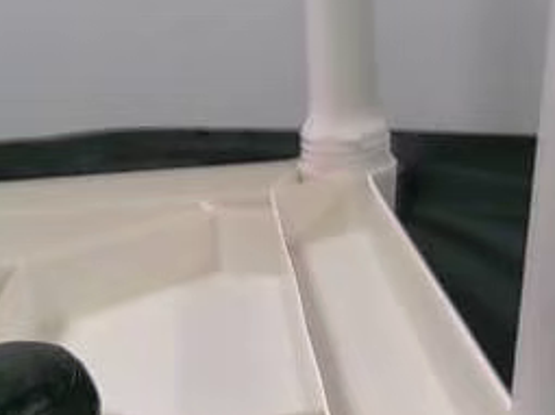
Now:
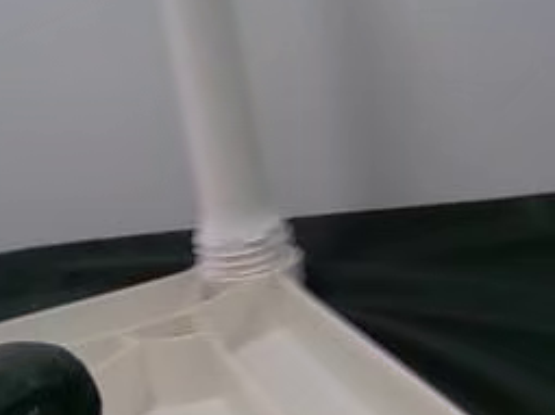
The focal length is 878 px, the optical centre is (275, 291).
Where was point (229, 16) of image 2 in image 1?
out of view
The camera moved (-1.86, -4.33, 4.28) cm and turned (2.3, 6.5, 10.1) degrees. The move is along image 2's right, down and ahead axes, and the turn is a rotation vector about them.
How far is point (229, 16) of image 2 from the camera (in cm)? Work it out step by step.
Same point in image 1: out of view, so can't triangulate
Depth ≈ 44.0 cm
